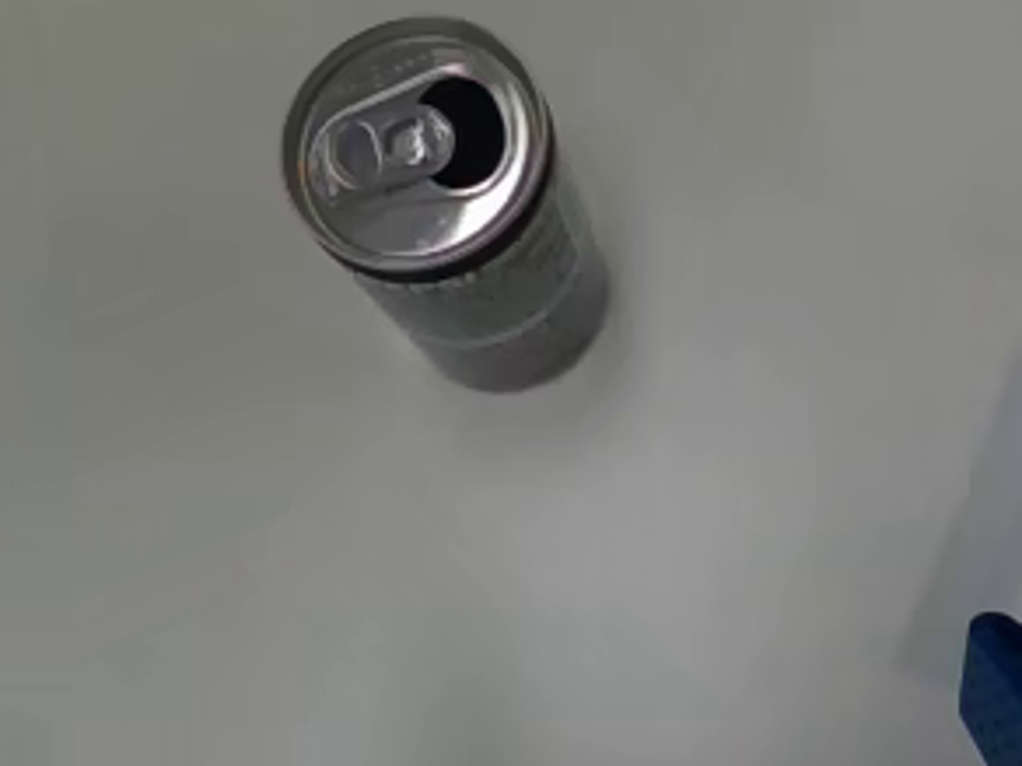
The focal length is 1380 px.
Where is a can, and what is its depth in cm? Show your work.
Pixel: (439, 204)
Edge pixels: (348, 270), (556, 146)
Size in pixels = sqrt((556 - 348)^2 + (270 - 146)^2) = 242 px
Actual size ≈ 4.5 cm
Depth = focal length * actual size / size in pixels = 1380 * 4.5 / 242 = 25.7 cm
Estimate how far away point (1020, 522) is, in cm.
31.3
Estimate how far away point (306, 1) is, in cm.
39.6
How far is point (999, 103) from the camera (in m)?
0.34
